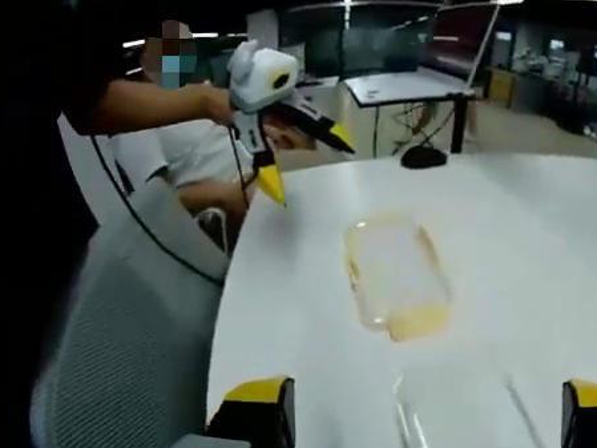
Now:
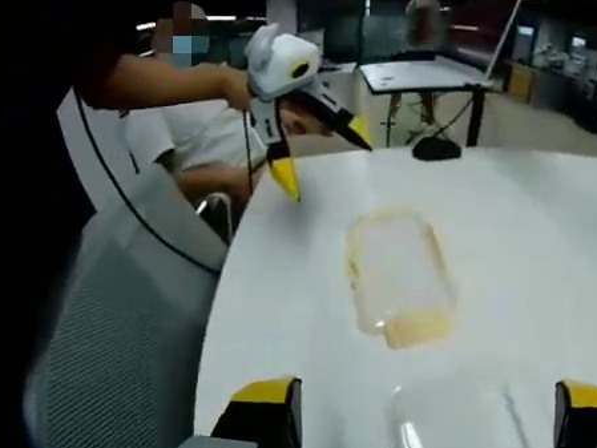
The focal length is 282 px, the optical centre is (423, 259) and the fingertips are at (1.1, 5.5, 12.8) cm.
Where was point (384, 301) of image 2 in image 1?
[383, 299]
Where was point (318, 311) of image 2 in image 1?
[321, 311]
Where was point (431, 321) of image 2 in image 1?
[429, 316]
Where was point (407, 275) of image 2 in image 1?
[403, 274]
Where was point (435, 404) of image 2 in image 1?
[438, 395]
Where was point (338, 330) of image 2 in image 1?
[339, 328]
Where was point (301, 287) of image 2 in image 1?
[302, 290]
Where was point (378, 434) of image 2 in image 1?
[383, 427]
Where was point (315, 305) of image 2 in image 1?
[318, 305]
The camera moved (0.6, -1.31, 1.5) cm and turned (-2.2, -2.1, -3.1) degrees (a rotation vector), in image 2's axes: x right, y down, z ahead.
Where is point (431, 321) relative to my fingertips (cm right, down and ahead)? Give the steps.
In image 1: (429, 316)
Lens distortion: small
With the camera's turn undone = (429, 316) rotated by (2.2, 2.1, 3.1) degrees = (436, 305)
Disparity in y = 305 - 321 = -16 px
Pixels from centre = 305 - 259 = 46 px
Depth = (focal length * move down - pixels from centre * move ahead) / disparity = (282 * (-1.31) - 46 * 1.5) / (-16) = (-369.42 - 69) / (-16) = -438.42 / (-16) = 27.4 cm
Right of the camera = (x - centre x) * depth / focal length = (431 - 423) * 27.4 / 282 = 0.8 cm
Down from the camera = (y - centre y) * depth / focal length = (321 - 259) * 27.4 / 282 = 6.0 cm
Offset = (right, down, depth) - fingertips = (0.8, 6.0, 27.4) - (1.1, 5.5, 12.8) = (-0.3, 0.5, 14.6) cm
Would the fingertips close on that exact spot? no
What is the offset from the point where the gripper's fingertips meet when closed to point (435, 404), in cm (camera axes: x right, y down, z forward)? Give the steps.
In image 1: (438, 395)
Lens distortion: too large to triangulate
Depth: about 21.6 cm
Right of the camera: about 1.0 cm
Down from the camera: about 12.3 cm
Offset = (right, down, depth) - fingertips = (1.0, 12.3, 21.6) - (1.1, 5.5, 12.8) = (-0.1, 6.8, 8.8) cm
Would the fingertips close on that exact spot? no
